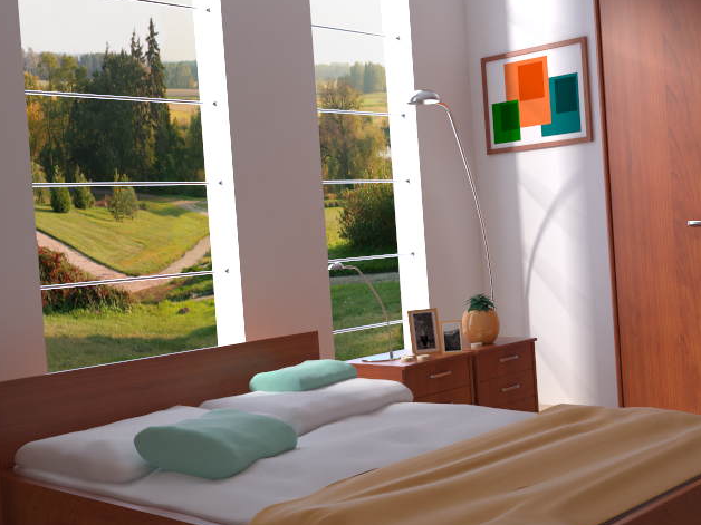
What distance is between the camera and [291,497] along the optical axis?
246 centimetres

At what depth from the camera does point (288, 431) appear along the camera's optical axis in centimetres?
302

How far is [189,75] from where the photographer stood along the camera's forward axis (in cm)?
638

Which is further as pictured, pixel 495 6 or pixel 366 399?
pixel 495 6

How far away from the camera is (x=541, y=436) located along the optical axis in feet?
9.07

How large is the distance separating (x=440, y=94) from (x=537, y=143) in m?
0.57

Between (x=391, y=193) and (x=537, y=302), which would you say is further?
(x=391, y=193)

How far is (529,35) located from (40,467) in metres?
3.26

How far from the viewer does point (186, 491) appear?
261cm

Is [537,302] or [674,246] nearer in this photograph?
[674,246]

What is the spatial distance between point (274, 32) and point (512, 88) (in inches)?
55.5

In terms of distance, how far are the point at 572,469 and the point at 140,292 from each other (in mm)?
4166

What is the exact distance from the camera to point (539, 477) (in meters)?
2.40

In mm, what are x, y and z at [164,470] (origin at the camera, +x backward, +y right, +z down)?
(-2805, -520, 585)

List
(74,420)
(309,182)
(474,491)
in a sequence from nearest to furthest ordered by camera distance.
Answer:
(474,491) < (74,420) < (309,182)

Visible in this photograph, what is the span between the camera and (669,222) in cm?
407

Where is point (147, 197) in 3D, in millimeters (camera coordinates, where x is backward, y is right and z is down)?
(-6217, -1255, -402)

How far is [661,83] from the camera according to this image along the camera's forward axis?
4051 millimetres

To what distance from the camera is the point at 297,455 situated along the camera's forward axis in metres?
2.88

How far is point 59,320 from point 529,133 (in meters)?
2.92

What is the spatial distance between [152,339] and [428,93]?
2680 mm

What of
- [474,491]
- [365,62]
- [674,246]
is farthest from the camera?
[365,62]

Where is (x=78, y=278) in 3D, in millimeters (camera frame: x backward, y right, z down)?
(-5950, -1606, 93)
